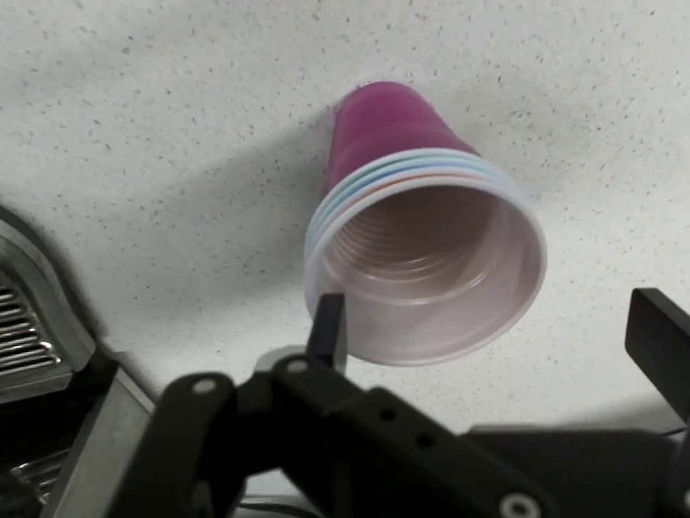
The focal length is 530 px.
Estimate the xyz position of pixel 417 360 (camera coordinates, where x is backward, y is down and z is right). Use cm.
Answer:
(-21.1, 4.1, 3.0)

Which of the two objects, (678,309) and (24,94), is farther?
(24,94)

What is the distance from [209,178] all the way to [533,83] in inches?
7.59

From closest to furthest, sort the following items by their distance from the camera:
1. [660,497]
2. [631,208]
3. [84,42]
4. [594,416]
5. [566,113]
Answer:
[660,497] → [84,42] → [566,113] → [631,208] → [594,416]

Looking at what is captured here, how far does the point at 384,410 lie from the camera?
3.68 inches

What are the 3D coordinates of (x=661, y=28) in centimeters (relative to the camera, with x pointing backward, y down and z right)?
(-26.7, -12.2, 16.8)

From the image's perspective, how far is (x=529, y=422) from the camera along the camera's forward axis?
0.486 m

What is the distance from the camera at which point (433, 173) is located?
169 millimetres

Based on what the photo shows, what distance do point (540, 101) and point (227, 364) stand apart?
29.1 cm

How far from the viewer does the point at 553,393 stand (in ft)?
1.512

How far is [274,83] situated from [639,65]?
199mm

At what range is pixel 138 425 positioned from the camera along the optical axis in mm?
388

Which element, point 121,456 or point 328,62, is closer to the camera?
point 328,62

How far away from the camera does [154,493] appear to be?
8.4cm

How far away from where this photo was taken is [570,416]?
48.6 cm

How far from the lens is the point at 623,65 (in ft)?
0.912

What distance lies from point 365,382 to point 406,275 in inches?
8.52

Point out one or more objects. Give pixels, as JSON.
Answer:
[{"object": "cups", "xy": [422, 237]}]
